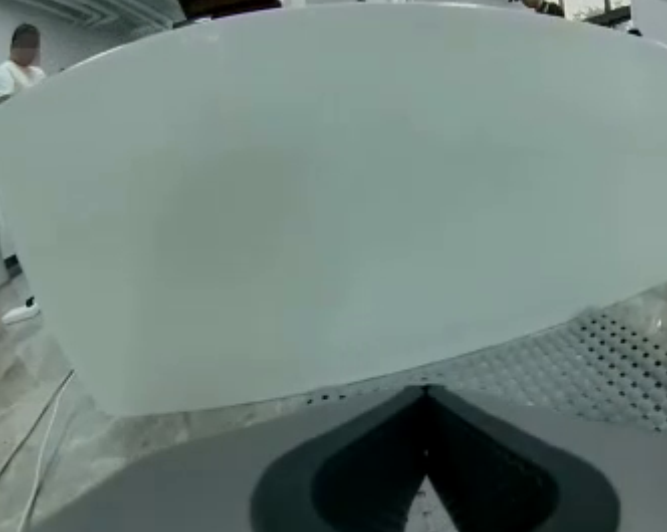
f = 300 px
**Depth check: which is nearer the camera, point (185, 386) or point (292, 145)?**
point (292, 145)

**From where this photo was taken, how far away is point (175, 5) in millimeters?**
3383 mm

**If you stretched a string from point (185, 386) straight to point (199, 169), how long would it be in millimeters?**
340 mm

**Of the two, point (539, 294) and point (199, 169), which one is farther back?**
point (539, 294)

